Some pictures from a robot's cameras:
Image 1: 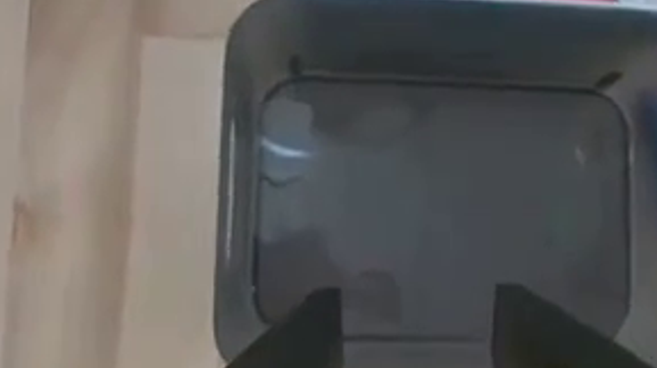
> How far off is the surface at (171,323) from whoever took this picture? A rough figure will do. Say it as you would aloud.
thirteen inches
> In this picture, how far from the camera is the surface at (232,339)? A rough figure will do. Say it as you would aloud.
thirteen inches
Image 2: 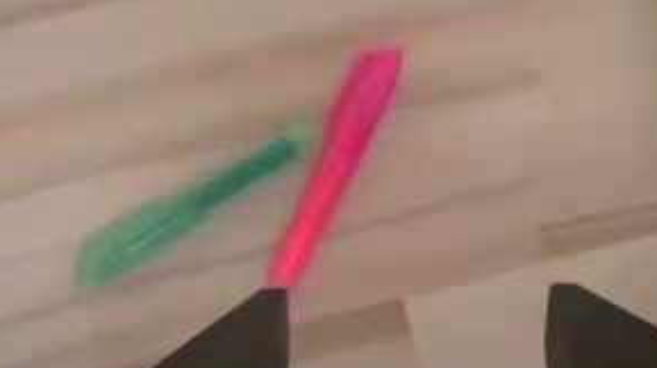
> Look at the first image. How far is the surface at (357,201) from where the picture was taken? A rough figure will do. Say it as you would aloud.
thirteen inches
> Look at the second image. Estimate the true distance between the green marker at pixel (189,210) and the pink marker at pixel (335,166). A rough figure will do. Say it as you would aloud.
two inches
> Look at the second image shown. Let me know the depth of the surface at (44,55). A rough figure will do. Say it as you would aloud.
ten inches
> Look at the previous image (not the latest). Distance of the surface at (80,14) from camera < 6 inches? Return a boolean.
false
